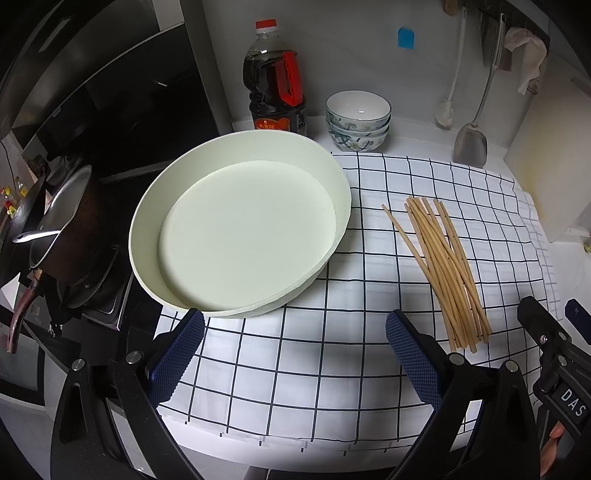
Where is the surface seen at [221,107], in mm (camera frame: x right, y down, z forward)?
(-150, -283, 379)

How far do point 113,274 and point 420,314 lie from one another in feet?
1.446

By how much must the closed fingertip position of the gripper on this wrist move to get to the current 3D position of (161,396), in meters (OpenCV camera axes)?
(-0.049, 0.020, -0.072)

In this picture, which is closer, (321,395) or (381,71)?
(321,395)

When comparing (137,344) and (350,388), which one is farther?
(137,344)

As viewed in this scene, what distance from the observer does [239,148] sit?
13.59 inches

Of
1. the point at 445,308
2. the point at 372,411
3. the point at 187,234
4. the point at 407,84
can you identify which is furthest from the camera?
the point at 407,84

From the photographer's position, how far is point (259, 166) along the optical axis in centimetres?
35.5

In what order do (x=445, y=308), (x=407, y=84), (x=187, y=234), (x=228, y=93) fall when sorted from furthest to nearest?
(x=228, y=93)
(x=407, y=84)
(x=187, y=234)
(x=445, y=308)

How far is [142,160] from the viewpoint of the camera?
0.431 metres

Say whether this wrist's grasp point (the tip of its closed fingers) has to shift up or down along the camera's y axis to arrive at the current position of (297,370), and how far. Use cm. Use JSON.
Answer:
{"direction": "down", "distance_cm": 10.0}

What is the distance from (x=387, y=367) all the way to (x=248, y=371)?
0.155 m

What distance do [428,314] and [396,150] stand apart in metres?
0.327

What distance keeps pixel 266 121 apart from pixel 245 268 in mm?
245

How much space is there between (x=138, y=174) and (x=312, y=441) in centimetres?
63.4

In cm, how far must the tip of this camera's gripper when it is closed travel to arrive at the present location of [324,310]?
13.5

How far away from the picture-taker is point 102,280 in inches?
9.75

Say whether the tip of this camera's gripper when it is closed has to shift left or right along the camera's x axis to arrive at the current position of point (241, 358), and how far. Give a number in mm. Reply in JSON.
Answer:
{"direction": "left", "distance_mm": 62}

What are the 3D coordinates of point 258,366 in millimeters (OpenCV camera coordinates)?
(-42, 133, 225)

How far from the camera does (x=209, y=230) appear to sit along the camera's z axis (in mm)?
300

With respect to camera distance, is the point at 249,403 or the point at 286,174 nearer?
the point at 249,403

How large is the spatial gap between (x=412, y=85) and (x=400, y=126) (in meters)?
0.104

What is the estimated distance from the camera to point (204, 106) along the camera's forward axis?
33.0cm

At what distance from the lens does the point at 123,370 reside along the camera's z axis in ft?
0.173

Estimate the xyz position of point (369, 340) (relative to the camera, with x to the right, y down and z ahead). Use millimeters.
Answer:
(83, 106, 232)

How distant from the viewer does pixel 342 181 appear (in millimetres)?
251

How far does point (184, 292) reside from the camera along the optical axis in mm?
254
